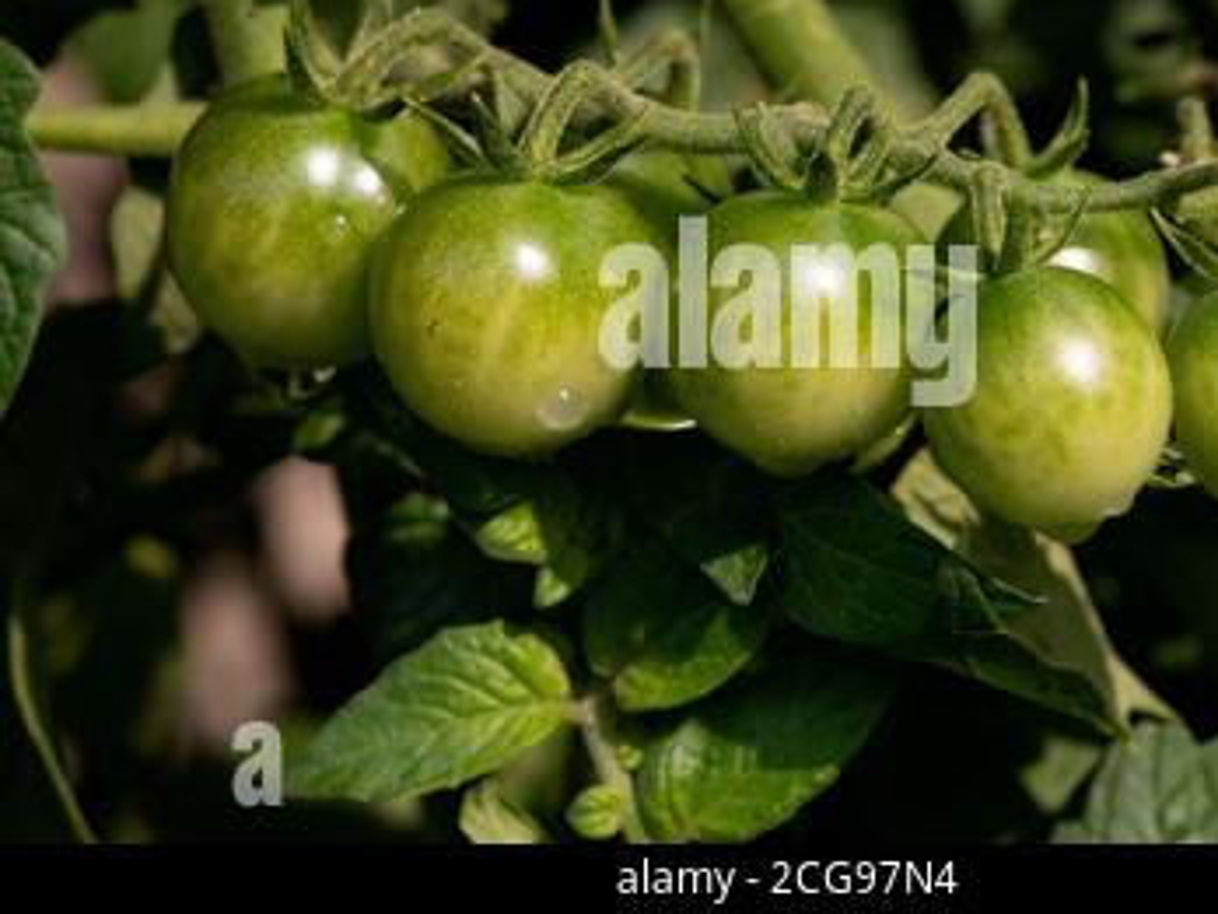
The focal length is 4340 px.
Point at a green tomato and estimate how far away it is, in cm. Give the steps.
Position in the image: (288, 218)
Endpoints: (239, 351), (334, 106)
Size in pixels = √((334 − 239)² + (351 − 106)²) = 263 px
Actual size ≈ 2.9 cm
Depth = focal length × actual size / size in pixels = 4340 × 2.9 / 263 = 47.9 cm
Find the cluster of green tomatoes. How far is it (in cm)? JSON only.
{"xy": [537, 309], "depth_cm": 46.7}
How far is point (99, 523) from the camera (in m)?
0.604
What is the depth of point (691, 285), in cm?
46.6
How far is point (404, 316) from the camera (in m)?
0.471
